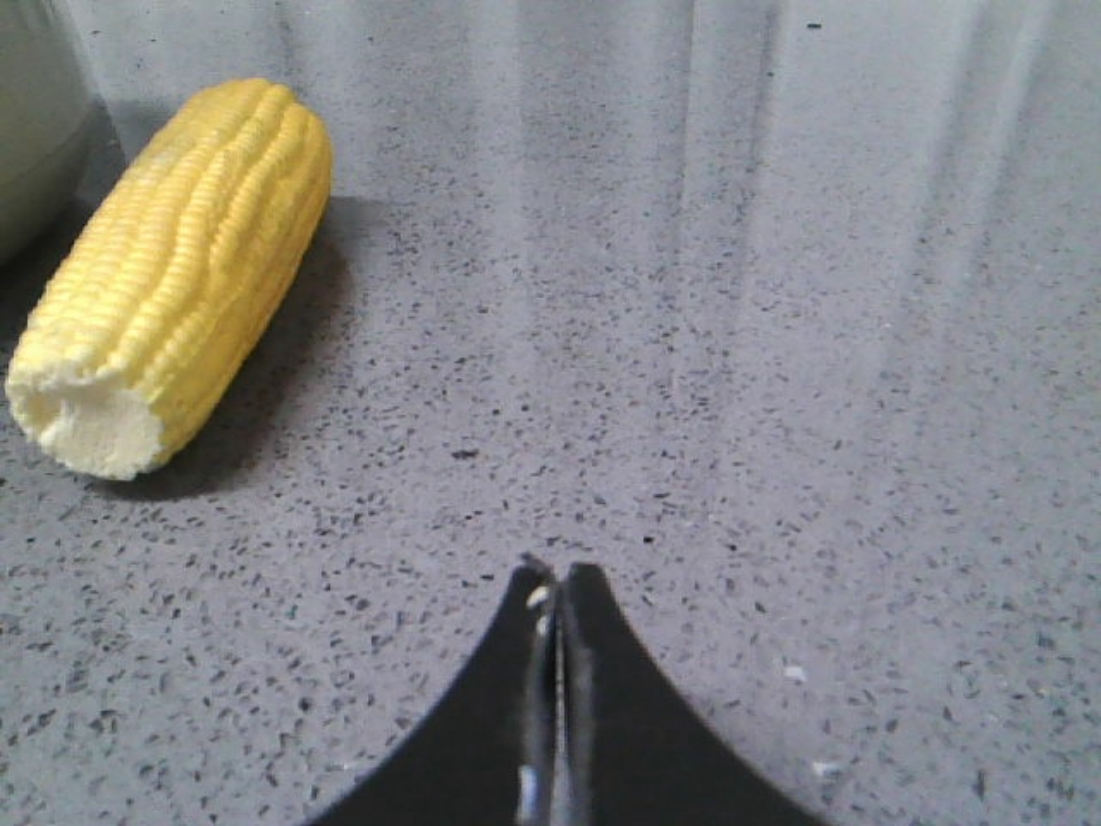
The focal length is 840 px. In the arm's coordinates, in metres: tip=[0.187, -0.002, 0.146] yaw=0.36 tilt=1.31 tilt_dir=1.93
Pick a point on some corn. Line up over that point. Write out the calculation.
Corn: at (178, 274)
Going straight down, the gripper lands at: (570, 776)
Gap right in the image ~ -0.084 m
Gap up in the image ~ 0.097 m
Image right, in the arm's axes = (cos(yaw), sin(yaw)) = (cos(0.36), sin(0.36)) = (0.936, 0.352)
Image up, in the arm's axes = (-sin(yaw), cos(yaw)) = (-0.352, 0.936)
Move = gap right * image right + gap up * image up = -0.084 * (0.936, 0.352) + 0.097 * (-0.352, 0.936) = (-0.113, 0.061) m
Target = tip + move = (0.187, -0.002) + (-0.113, 0.061) = (0.074, 0.059) m
Length of the move = sqrt((-0.113)**2 + 0.061**2) = 0.128 m
Lined up to begin with (within 0.02 m)? 0.128 >= 0.02, so no
